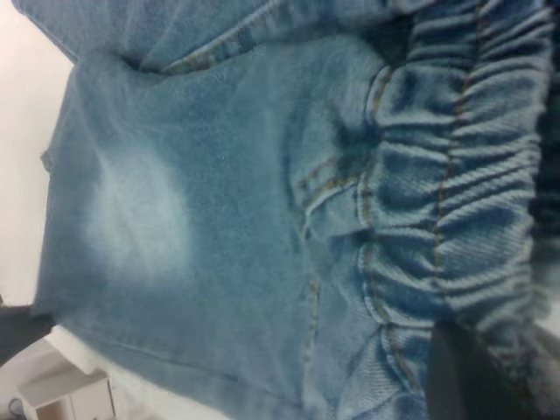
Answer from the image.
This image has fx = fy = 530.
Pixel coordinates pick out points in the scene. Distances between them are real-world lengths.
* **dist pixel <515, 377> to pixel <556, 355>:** 0.6 inches.
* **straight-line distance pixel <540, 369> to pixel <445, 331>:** 0.8 inches.
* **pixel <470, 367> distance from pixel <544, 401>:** 0.9 inches.
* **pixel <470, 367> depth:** 4.0 inches.
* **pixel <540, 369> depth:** 4.3 inches.
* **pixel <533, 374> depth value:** 4.4 inches.
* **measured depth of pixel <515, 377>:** 4.7 inches.
